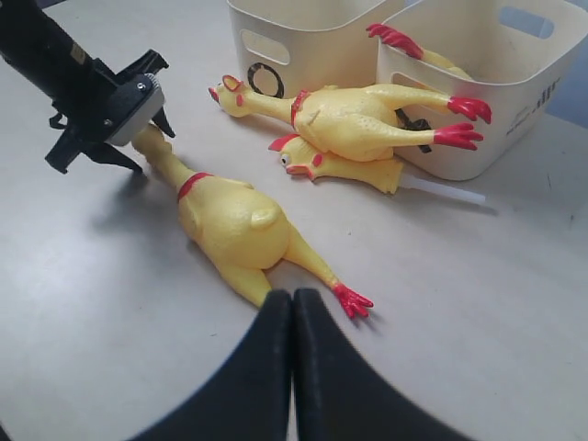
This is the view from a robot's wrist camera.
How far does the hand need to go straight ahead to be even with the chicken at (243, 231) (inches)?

I'd say 11 in.

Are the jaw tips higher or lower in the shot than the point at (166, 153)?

In the shot, the jaw tips appear lower than the point at (166, 153).

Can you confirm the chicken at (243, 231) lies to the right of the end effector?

Nope.

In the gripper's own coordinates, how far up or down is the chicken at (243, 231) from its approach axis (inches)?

It's 4 in down.

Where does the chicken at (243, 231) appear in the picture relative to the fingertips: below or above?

In the picture, the chicken at (243, 231) is above the fingertips.

